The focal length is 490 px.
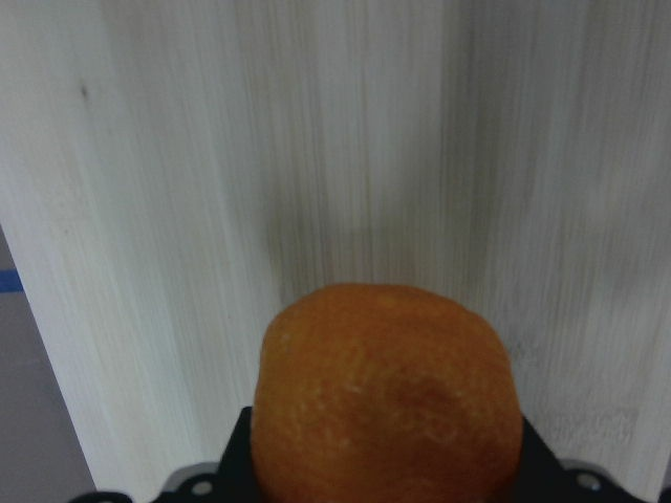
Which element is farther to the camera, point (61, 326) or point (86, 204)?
point (61, 326)

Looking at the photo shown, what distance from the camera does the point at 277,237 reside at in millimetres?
173

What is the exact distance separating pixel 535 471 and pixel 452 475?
2.1 cm

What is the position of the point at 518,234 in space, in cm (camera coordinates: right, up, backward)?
(5.9, 0.6, -16.6)

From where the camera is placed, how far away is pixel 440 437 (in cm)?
11.4

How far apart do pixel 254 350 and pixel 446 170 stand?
0.101m

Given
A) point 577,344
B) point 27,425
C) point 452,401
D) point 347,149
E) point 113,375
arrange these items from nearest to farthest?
point 452,401 → point 347,149 → point 577,344 → point 113,375 → point 27,425

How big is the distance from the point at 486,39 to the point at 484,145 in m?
0.031

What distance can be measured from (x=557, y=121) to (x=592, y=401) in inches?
4.42

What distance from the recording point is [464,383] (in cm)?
11.8

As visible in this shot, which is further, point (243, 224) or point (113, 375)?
point (113, 375)

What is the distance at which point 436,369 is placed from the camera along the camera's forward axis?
0.118m

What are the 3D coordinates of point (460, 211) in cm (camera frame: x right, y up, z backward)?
(3.9, 1.3, -16.5)

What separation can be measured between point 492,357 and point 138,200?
0.418 ft

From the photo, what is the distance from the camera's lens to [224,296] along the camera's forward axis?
18.4 cm

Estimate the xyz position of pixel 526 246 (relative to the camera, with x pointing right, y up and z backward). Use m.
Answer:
(0.063, 0.001, -0.168)

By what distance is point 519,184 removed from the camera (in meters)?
0.160

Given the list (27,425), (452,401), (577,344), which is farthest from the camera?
(27,425)

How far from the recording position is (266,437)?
0.120 metres

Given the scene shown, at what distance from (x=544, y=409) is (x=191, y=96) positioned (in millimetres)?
175

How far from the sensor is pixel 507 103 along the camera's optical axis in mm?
151

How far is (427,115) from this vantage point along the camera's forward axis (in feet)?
0.504

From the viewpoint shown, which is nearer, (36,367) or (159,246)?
(159,246)
